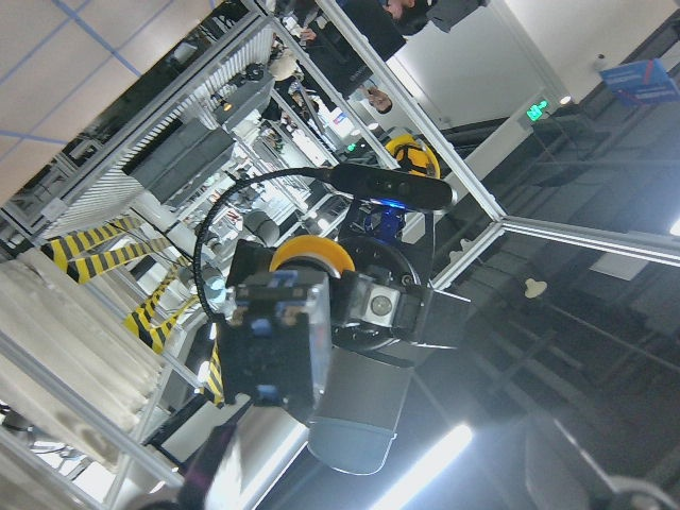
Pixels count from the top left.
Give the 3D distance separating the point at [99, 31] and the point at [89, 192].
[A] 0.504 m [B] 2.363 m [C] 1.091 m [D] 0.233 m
C
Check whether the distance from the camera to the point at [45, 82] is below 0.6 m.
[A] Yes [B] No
B
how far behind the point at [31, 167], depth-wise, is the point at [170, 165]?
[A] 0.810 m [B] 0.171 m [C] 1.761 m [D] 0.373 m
A
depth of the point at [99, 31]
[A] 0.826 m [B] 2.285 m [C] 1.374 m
A
